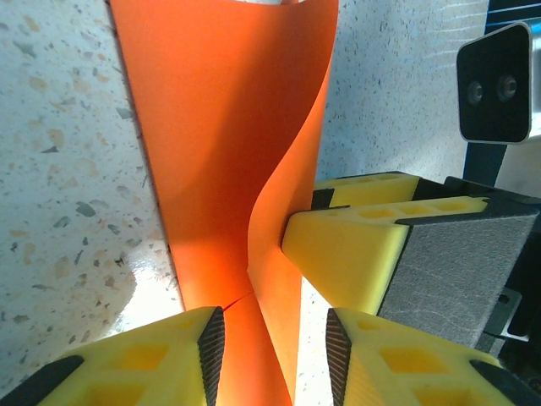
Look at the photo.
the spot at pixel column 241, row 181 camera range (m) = 0.119
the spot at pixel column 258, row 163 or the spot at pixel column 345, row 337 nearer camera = spot at pixel column 345, row 337
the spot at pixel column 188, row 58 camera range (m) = 0.094
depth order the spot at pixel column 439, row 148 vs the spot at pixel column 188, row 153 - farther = spot at pixel column 439, row 148
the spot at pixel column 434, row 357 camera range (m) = 0.064
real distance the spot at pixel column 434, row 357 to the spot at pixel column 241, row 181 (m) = 0.079
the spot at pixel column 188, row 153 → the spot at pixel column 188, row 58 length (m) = 0.027
